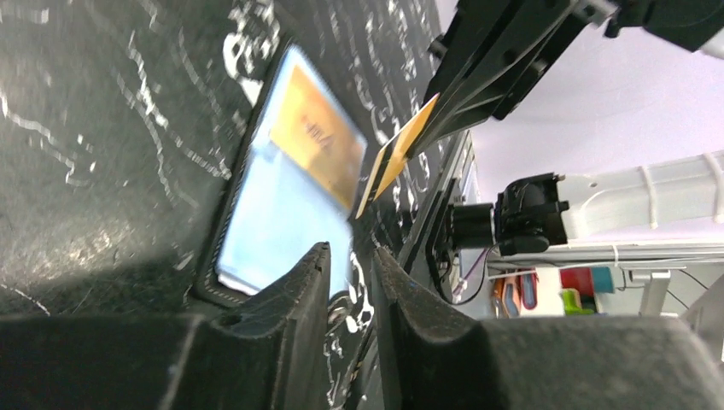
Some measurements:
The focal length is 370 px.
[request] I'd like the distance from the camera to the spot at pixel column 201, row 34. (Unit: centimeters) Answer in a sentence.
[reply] The camera's distance to the spot at pixel column 201, row 34 comes out to 16.5 cm.
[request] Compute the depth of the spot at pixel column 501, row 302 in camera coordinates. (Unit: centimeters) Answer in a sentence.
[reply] The spot at pixel column 501, row 302 has a depth from the camera of 79.8 cm.
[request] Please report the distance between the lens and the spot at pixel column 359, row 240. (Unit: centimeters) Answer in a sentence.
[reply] Measured from the camera, the spot at pixel column 359, row 240 is 28.5 cm away.
